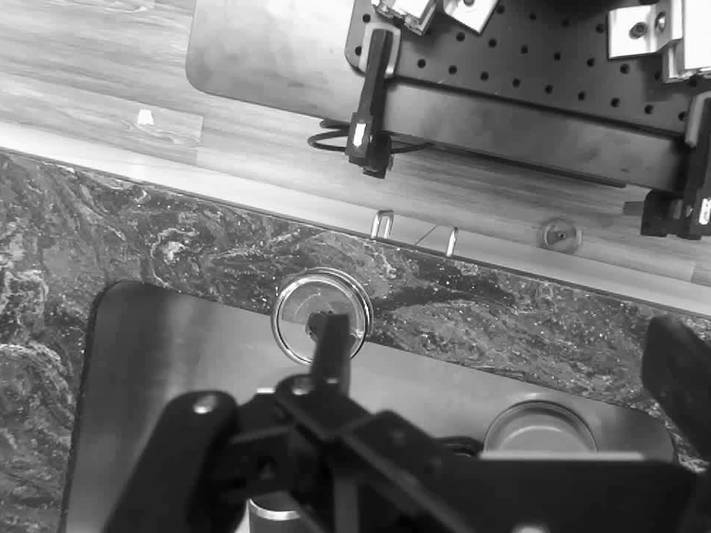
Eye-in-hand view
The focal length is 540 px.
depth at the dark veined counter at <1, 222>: 52 centimetres
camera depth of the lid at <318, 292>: 48 centimetres
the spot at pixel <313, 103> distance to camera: 47 centimetres
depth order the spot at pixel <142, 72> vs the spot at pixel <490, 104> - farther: The spot at pixel <142, 72>
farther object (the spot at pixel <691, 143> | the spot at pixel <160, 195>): The spot at pixel <160, 195>
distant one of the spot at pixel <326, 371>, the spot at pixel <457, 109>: The spot at pixel <457, 109>
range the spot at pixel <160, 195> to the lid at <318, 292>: 16 centimetres
